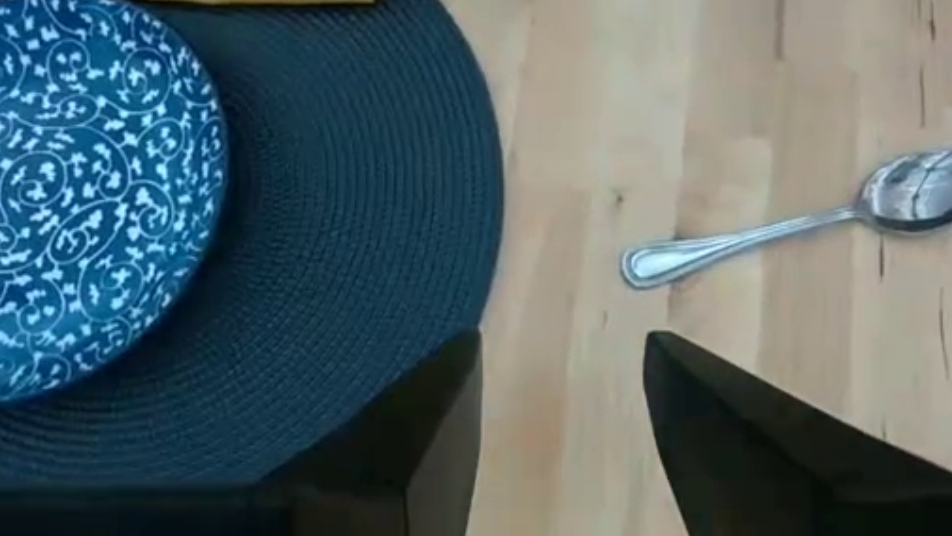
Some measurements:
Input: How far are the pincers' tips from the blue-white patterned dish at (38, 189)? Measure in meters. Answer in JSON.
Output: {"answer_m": 0.324}
